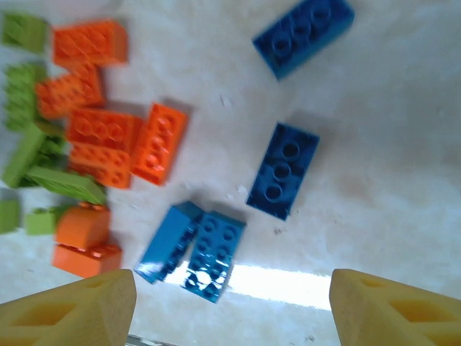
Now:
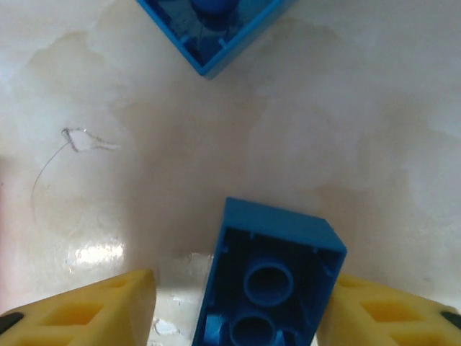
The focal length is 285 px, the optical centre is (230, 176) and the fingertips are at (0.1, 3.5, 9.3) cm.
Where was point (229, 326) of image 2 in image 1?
[272, 169]
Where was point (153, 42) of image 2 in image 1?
[260, 69]
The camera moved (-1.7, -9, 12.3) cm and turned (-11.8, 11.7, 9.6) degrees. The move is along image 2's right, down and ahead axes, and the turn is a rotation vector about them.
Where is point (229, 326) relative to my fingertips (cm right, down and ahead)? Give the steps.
In image 1: (272, 169)
Lens distortion: small
Without the rotation = (272, 169) rotated by (11.8, -11.7, -9.6) degrees = (207, 107)
Shift in y = 107 - 326 = -219 px
Pixels from centre = 107 - 176 = -69 px
Depth = (focal length * move down - pixels from centre * move ahead) / shift = (285 * (-9) - (-69) * 12.3) / (-219) = (-2565 - (-848.7)) / (-219) = -1716.3 / (-219) = 7.8 cm
Right of the camera = (x - centre x) * depth / focal length = (229 - 230) * 7.8 / 285 = 0.0 cm
Down from the camera = (y - centre y) * depth / focal length = (326 - 176) * 7.8 / 285 = 4.1 cm
Offset = (right, down, depth) - fingertips = (0.0, 4.1, 7.8) - (0.1, 3.5, 9.3) = (-0.1, 0.6, -1.5) cm
Between the fingers? yes
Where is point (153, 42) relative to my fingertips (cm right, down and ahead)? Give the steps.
In image 1: (260, 69)
Lens distortion: small
Without the rotation = (260, 69) rotated by (11.8, -11.7, -9.6) degrees = (176, -4)
Shift in y = -4 - 42 = -46 px
Pixels from centre = -4 - 176 = -180 px
Depth = (focal length * move down - pixels from centre * move ahead) / shift = (285 * (-9) - (-180) * 12.3) / (-46) = (-2565 - (-2214)) / (-46) = -351 / (-46) = 7.6 cm
Right of the camera = (x - centre x) * depth / focal length = (153 - 230) * 7.6 / 285 = -2.1 cm
Down from the camera = (y - centre y) * depth / focal length = (42 - 176) * 7.6 / 285 = -3.6 cm
Offset = (right, down, depth) - fingertips = (-2.1, -3.6, 7.6) - (0.1, 3.5, 9.3) = (-2.2, -7.1, -1.7) cm
Between the fingers? no
